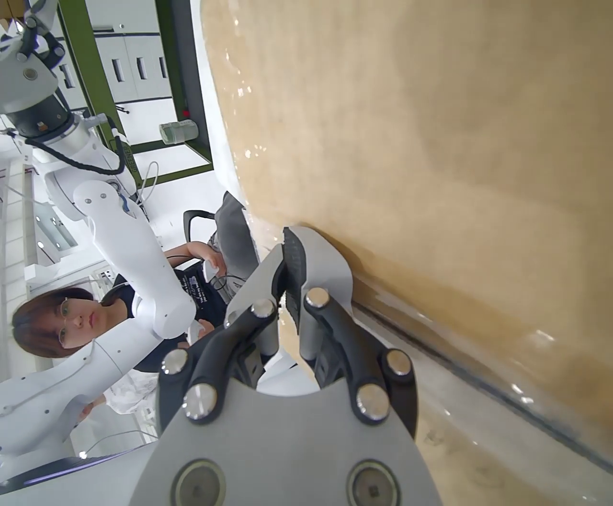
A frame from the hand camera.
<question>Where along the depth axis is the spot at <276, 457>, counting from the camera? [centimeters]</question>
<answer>Approximately 4.7 cm.</answer>
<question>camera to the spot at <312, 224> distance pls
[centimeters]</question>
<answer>Looks like 12.0 cm.</answer>
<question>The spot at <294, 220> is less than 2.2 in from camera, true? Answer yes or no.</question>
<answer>No.</answer>
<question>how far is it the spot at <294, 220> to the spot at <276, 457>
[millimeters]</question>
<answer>It's about 104 mm.</answer>
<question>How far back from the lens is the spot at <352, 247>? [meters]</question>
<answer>Approximately 0.104 m.</answer>
